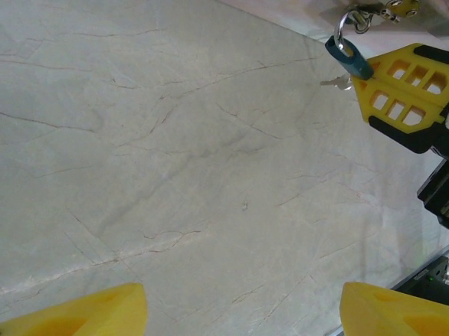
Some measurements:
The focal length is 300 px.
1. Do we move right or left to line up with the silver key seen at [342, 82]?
right
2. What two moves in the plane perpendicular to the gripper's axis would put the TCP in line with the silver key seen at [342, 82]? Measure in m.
right: 0.085m; up: 0.039m
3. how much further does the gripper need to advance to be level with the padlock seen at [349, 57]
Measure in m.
0.112m
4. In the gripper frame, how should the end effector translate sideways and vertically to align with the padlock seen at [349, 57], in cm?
right: 6.0cm; up: 6.3cm
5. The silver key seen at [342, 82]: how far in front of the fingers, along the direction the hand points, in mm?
195mm
